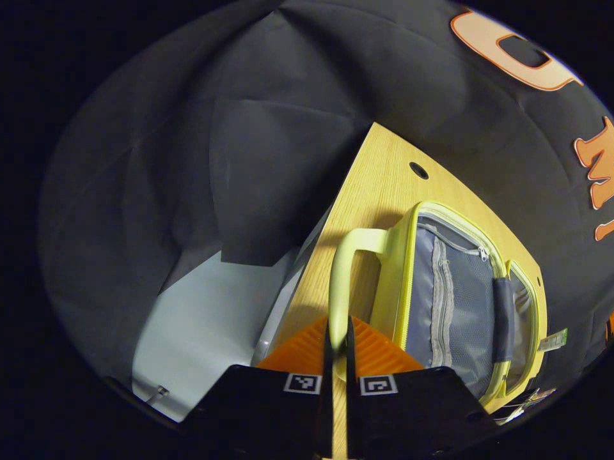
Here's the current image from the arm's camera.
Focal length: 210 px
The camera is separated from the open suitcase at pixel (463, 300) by 6.8 inches.
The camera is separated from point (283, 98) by 16.2 inches.
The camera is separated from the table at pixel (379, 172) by 12.6 inches.
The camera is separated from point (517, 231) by 16.2 inches.
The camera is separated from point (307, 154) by 22.1 inches.
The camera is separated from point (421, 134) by 17.2 inches.
